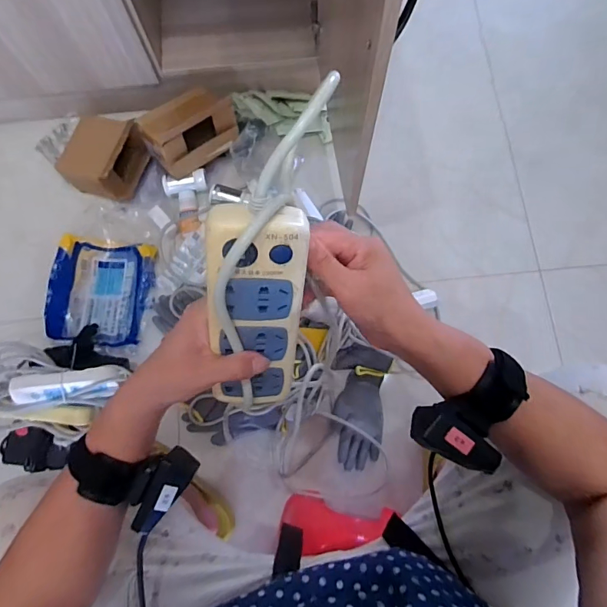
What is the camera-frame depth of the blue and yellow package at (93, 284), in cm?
92.1
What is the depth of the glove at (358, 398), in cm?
86.0
